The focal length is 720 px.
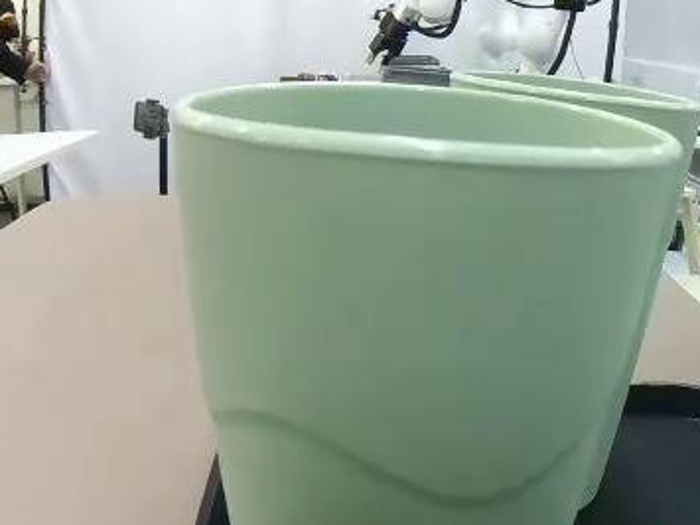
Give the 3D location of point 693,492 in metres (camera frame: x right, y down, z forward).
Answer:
(0.142, 0.095, 0.263)

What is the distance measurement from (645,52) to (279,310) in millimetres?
2183

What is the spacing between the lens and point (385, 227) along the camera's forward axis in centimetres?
8.6

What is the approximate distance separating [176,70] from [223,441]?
2.609m

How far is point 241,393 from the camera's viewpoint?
0.348 feet

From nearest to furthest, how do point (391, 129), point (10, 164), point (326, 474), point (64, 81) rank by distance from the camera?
point (326, 474), point (391, 129), point (10, 164), point (64, 81)

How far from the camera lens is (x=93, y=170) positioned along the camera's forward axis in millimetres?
2578

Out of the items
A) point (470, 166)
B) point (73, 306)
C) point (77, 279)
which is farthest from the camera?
point (77, 279)

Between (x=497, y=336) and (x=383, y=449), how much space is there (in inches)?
0.91

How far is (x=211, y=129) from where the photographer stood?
3.68 inches

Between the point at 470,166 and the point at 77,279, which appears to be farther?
the point at 77,279

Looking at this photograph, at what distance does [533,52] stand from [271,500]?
1975mm

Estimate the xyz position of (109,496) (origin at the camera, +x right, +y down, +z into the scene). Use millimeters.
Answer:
(-98, 89, 263)

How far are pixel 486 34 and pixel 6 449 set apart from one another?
2298 millimetres

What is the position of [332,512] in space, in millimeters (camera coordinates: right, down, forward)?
(-3, 38, 105)

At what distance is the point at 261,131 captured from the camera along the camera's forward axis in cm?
8.8

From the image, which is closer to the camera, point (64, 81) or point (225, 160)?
point (225, 160)

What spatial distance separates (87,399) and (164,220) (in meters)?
0.323

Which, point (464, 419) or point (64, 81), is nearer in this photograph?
point (464, 419)

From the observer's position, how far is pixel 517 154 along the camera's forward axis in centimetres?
8.3

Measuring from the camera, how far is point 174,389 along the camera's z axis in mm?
347

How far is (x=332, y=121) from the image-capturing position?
150 mm

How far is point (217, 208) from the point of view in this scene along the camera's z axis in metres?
0.096
